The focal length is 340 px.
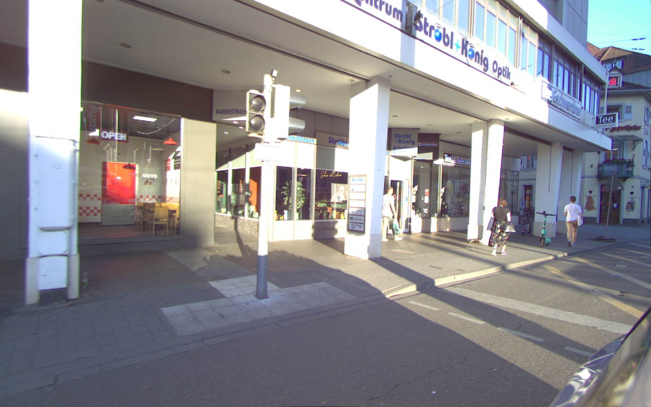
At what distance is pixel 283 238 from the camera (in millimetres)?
10479

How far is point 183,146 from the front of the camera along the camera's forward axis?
8.57 metres

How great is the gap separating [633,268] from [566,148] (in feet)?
36.4

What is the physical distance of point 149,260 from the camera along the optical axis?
6.83 meters

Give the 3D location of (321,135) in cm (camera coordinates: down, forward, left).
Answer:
(-206, 1128, -3)

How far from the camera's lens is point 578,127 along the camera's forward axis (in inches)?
535

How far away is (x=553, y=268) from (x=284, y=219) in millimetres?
7236

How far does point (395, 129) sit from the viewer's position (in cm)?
1341

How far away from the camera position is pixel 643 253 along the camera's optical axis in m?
11.0

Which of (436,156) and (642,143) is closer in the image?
(436,156)

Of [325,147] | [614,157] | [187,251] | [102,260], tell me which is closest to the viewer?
[102,260]

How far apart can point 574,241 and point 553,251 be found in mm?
2744

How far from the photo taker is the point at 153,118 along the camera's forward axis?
33.2ft

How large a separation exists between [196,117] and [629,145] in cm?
3288

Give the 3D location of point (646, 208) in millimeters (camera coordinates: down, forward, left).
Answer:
(689, 27033, -26113)

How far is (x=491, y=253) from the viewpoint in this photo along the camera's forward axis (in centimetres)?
964

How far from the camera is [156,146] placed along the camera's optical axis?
443 inches

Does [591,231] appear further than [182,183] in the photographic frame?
Yes

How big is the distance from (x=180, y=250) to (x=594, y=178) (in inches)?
1270

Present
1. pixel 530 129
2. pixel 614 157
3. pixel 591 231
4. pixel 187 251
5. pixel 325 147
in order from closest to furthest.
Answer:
pixel 187 251 → pixel 325 147 → pixel 530 129 → pixel 591 231 → pixel 614 157

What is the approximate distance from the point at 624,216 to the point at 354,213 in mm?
30037

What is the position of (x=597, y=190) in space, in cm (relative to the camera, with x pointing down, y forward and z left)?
(-72, 2739, -2248)

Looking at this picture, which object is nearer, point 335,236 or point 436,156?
point 335,236
